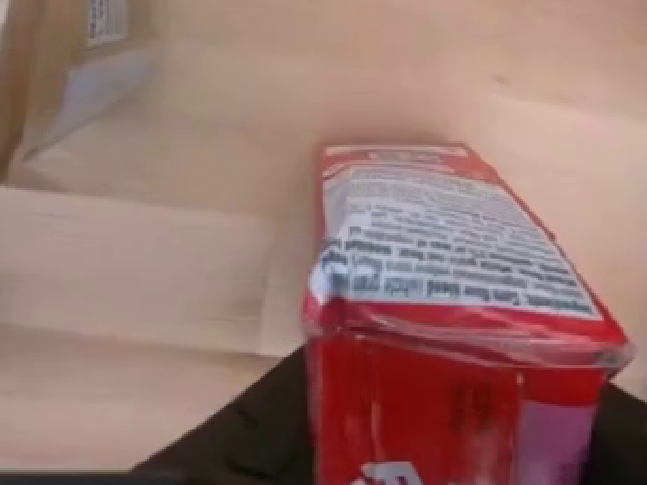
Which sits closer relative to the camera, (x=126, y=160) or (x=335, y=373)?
(x=335, y=373)

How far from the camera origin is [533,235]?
90mm

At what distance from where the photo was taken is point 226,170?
0.586ft

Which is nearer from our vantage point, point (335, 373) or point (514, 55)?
point (335, 373)

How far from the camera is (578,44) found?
6.92 inches

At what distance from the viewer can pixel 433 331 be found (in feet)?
0.215

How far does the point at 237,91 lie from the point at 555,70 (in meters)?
0.094

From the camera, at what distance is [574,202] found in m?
0.193

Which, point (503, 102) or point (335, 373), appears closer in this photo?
point (335, 373)

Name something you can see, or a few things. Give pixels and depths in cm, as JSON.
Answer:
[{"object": "upright red box", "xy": [448, 375], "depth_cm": 6.6}]

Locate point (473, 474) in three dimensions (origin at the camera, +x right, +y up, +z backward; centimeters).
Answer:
(1.7, -2.6, -6.8)

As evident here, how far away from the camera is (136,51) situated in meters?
0.163

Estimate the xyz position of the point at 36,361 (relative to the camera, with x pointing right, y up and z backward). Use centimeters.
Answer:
(-8.7, -3.6, -19.2)

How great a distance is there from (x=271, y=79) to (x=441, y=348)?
0.123 meters

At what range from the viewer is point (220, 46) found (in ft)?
0.550

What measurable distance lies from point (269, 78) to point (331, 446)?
124 millimetres

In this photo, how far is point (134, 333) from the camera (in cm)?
19.3

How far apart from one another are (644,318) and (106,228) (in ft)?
0.600
